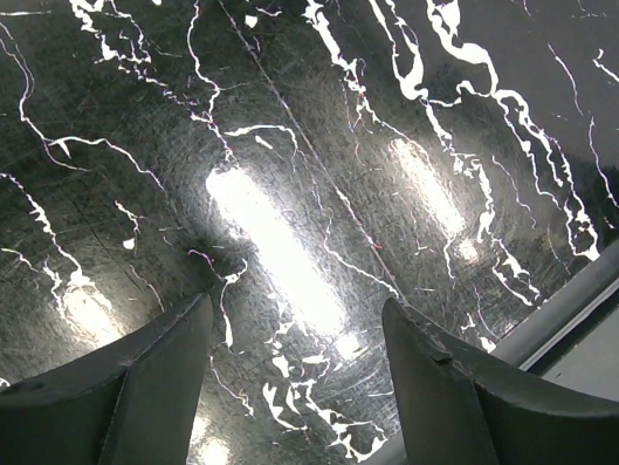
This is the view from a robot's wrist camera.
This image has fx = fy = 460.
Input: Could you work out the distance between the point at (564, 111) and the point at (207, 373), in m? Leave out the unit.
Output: 0.289
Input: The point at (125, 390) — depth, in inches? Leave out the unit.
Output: 3.1
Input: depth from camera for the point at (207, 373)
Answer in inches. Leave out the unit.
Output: 10.1
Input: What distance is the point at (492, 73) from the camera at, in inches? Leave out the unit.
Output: 11.7
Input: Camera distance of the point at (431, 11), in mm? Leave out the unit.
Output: 281
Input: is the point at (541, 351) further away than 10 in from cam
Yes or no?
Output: yes
